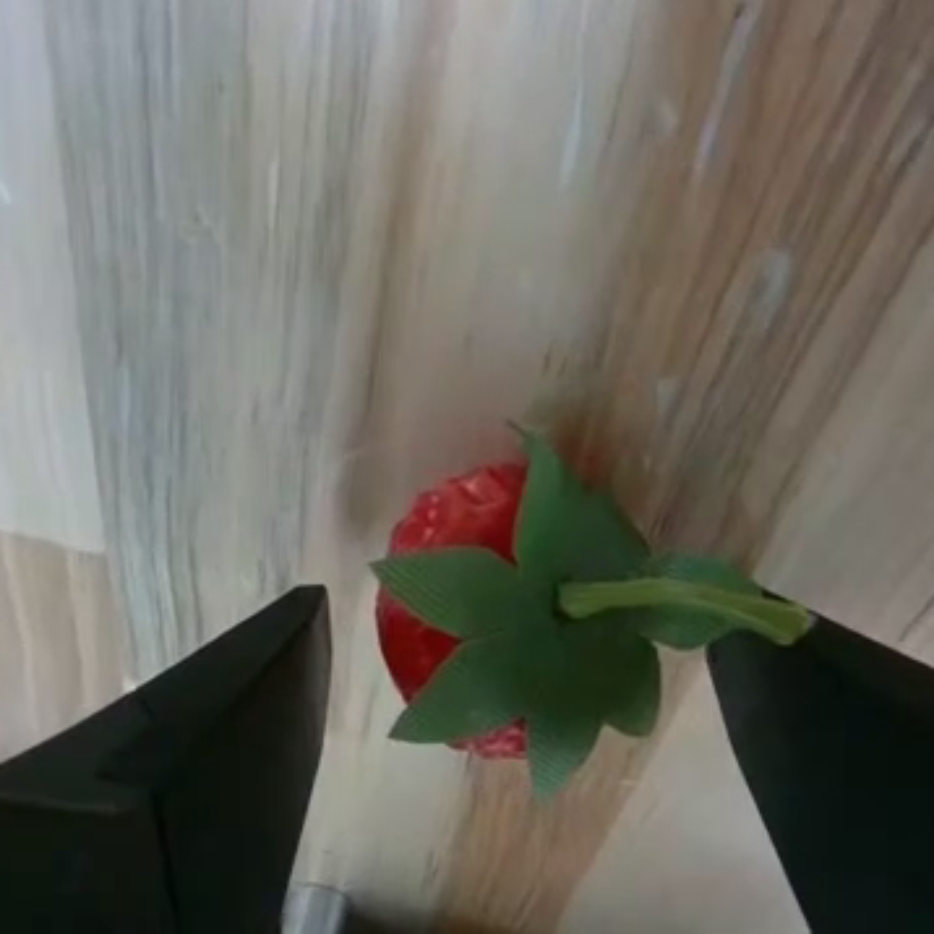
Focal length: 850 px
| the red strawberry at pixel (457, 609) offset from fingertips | 0.8 cm to the left, 1.5 cm up and 2.4 cm back |
